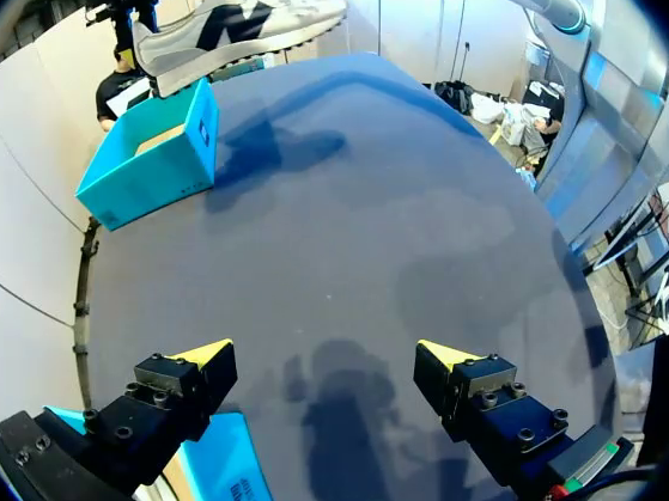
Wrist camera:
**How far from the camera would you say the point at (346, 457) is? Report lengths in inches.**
9.1

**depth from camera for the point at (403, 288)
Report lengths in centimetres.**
33.8

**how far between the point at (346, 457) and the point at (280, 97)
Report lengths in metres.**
0.825

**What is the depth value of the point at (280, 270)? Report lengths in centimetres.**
36.0

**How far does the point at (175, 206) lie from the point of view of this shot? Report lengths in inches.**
17.3

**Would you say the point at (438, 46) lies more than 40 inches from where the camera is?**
Yep.

